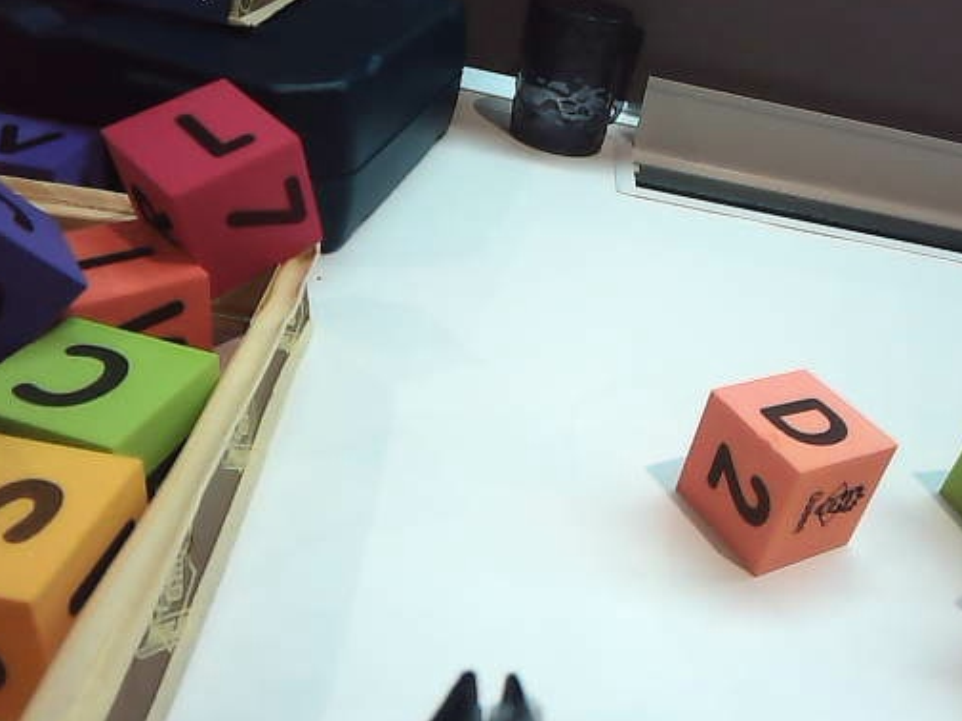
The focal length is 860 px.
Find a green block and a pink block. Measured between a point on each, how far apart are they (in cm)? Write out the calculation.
Green block: pixel (94, 386), depth ≈ 25.2 cm
Pink block: pixel (214, 172), depth ≈ 30.4 cm
Gap across the image ≈ 7.4 cm
Depth gap = 30.4 - 25.2 = 5.2 cm
Total distance = sqrt(gap across the image^2 + depth gap^2) = sqrt(7.4^2 + 5.2^2) = 9.0 cm
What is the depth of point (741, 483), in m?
0.32
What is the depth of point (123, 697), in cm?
20.5
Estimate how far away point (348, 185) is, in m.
0.44
